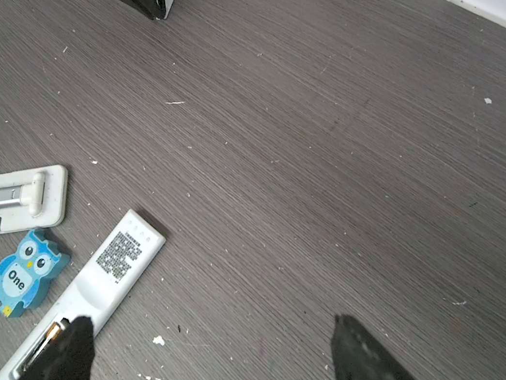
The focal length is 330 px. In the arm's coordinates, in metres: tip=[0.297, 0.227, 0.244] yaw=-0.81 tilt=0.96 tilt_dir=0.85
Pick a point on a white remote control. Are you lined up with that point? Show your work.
White remote control: pixel (118, 270)
Spot straight below the gripper: (243, 330)
Error right in the image ~ -0.117 m
Error up in the image ~ 0.050 m
Image right, in the arm's axes = (cos(yaw), sin(yaw)) = (cos(-0.81), sin(-0.81)) = (0.689, -0.724)
Image up, in the arm's axes = (-sin(yaw), cos(yaw)) = (0.724, 0.689)
Move = error right * image right + error up * image up = -0.117 * (0.689, -0.724) + 0.050 * (0.724, 0.689) = (-0.044, 0.119) m
New position = tip + move = (0.297, 0.227) + (-0.044, 0.119) = (0.253, 0.346) m
Length of the move = sqrt((-0.044)**2 + 0.119**2) = 0.127 m
Lined up (within 0.02 m)? 0.127 >= 0.02, so no
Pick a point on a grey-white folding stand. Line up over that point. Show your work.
Grey-white folding stand: pixel (17, 198)
Spot straight below the gripper: (243, 330)
Error right in the image ~ -0.234 m
Error up in the image ~ 0.120 m
Image right, in the arm's axes = (cos(yaw), sin(yaw)) = (cos(-0.81), sin(-0.81)) = (0.689, -0.724)
Image up, in the arm's axes = (-sin(yaw), cos(yaw)) = (0.724, 0.689)
Move = error right * image right + error up * image up = -0.234 * (0.689, -0.724) + 0.120 * (0.724, 0.689) = (-0.074, 0.252) m
New position = tip + move = (0.297, 0.227) + (-0.074, 0.252) = (0.223, 0.479) m
Length of the move = sqrt((-0.074)**2 + 0.252**2) = 0.263 m
Lined up already (within 0.02 m)? 0.263 >= 0.02, so no
